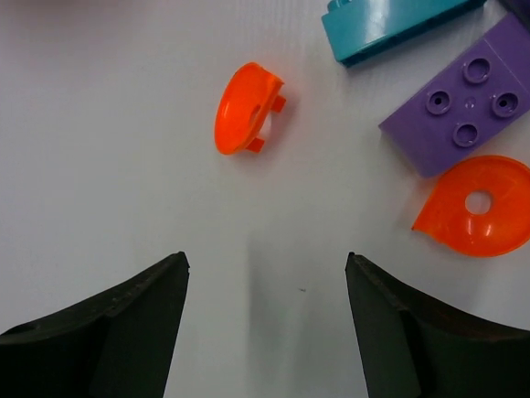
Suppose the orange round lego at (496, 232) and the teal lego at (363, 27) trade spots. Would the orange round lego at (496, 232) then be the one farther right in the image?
No.
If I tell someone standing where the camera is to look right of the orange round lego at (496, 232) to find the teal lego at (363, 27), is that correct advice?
No.
